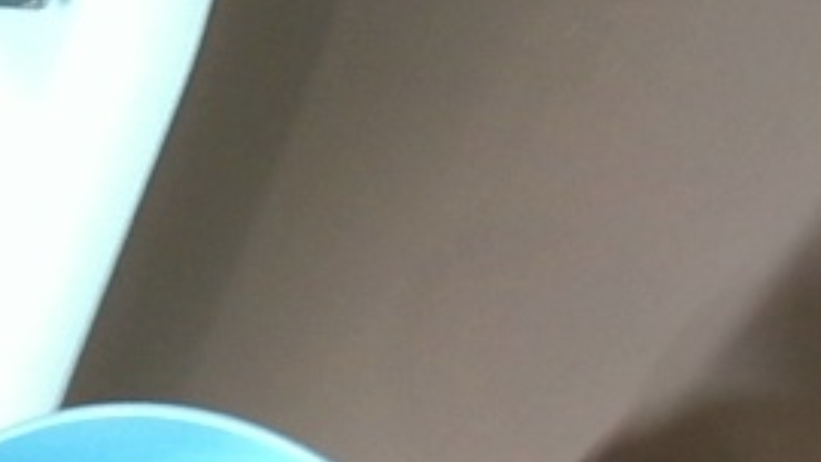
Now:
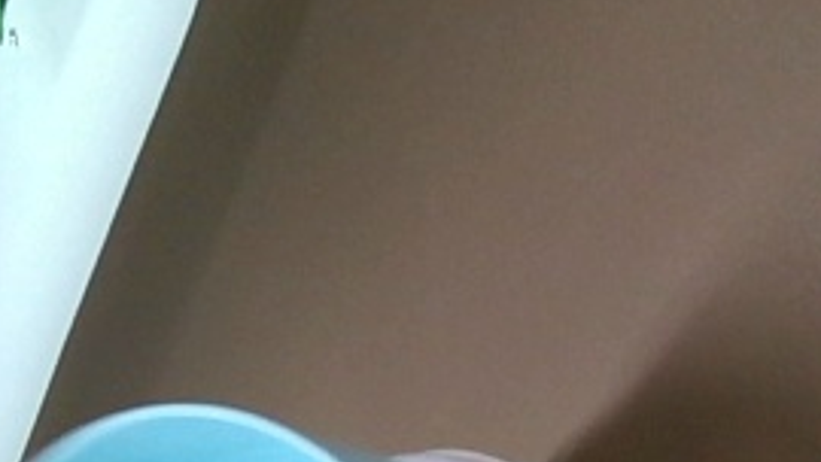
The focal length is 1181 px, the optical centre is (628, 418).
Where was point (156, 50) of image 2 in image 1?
[146, 95]
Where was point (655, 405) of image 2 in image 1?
[673, 410]
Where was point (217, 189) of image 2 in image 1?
[228, 226]
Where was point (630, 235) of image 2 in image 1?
[641, 272]
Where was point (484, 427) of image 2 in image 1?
[518, 431]
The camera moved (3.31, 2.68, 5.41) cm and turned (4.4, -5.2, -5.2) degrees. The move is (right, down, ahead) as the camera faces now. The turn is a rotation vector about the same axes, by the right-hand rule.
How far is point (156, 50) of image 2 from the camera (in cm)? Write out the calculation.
Match in image 1: (146, 95)
Lens distortion: small
With the camera's turn undone = (146, 95) rotated by (-4.4, 5.2, 5.2) degrees = (300, 164)
Disparity in x = 300 − 156 = 144 px
Pixels from centre = 300 − 628 = -328 px
Depth = (focal length × move right − pixels from centre × move ahead) ÷ disparity = (1181 × 3.31 − (-328) × 5.41) ÷ 144 = (3909.11 − (-1774.48)) ÷ 144 = 5683.59 ÷ 144 = 39.5 cm
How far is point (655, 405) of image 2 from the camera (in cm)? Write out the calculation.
Match in image 1: (673, 410)
Lens distortion: small
With the camera's turn undone = (673, 410) rotated by (-4.4, 5.2, 5.2) degrees = (778, 510)
Disparity in x = 778 − 655 = 123 px
Pixels from centre = 778 − 628 = 150 px
Depth = (focal length × move right − pixels from centre × move ahead) ÷ disparity = (1181 × 3.31 − 150 × 5.41) ÷ 123 = (3909.11 − 811.5) ÷ 123 = 3097.61 ÷ 123 = 25.2 cm
